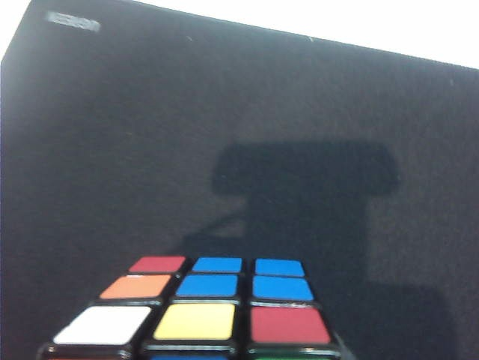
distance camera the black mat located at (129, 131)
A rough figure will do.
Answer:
roughly 183mm
